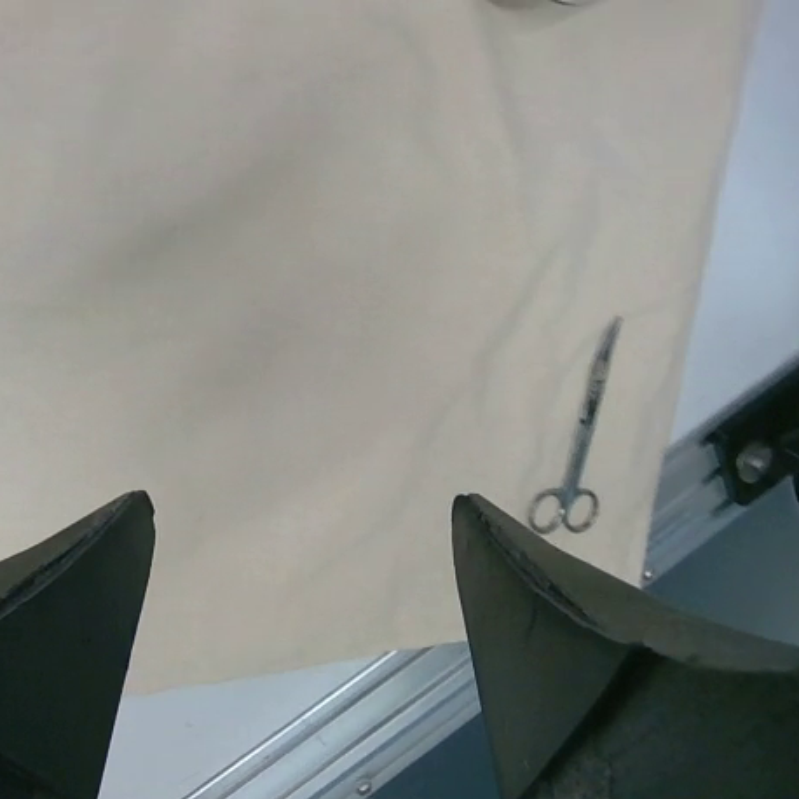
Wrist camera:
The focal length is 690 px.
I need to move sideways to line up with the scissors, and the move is 15 centimeters right.
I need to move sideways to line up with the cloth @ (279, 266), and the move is 2 centimeters left.
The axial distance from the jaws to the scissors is 15 centimeters.
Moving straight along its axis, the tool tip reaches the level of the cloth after 18 centimeters.
